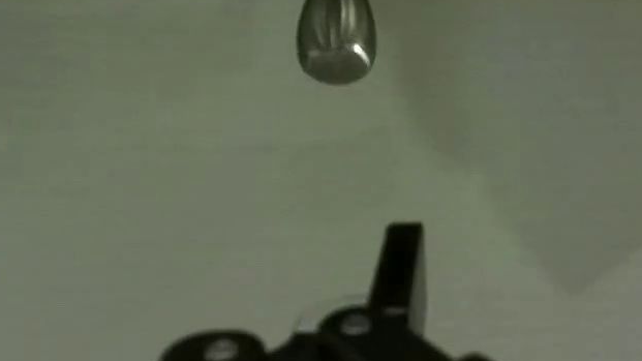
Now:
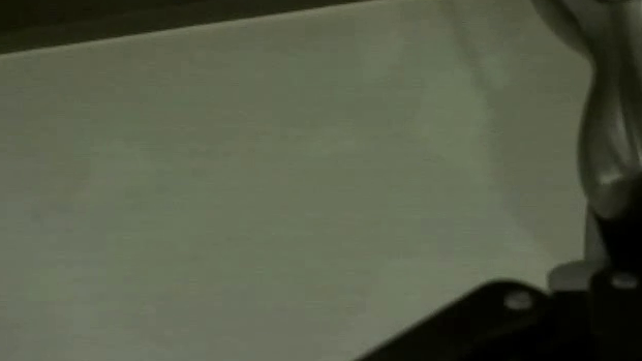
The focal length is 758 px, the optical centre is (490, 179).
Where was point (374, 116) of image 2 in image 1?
[204, 32]
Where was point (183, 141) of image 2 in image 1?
[43, 68]
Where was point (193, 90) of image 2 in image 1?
[46, 25]
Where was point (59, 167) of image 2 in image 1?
out of view
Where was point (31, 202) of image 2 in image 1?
out of view
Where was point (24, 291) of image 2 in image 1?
out of view
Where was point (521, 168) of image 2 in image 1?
hidden
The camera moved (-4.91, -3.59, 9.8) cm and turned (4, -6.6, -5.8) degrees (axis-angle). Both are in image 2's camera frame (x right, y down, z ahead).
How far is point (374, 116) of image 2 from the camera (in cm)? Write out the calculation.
In image 1: (204, 32)
Lens distortion: small
Without the rotation = (204, 32) rotated by (-4, 6.6, 5.8) degrees = (315, 68)
Parallax in x = 315 − 374 = -59 px
Pixels from centre = 315 − 490 = -175 px
Depth = (focal length × move right − pixels from centre × move ahead) / parallax = (758 × (-4.91) − (-175) × 9.8) / (-59) = (-3721.78 − (-1715)) / (-59) = -2006.78 / (-59) = 34.0 cm
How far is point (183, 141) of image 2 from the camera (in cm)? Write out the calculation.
In image 1: (43, 68)
Lens distortion: small
Without the rotation = (43, 68) rotated by (-4, 6.6, 5.8) degrees = (167, 89)
Parallax in y = 89 − 141 = -52 px
Pixels from centre = 89 − 179 = -90 px
Depth = (focal length × move down − pixels from centre × move ahead) / parallax = (758 × (-3.59) − (-90) × 9.8) / (-52) = (-2721.22 − (-882)) / (-52) = -1839.22 / (-52) = 35.4 cm
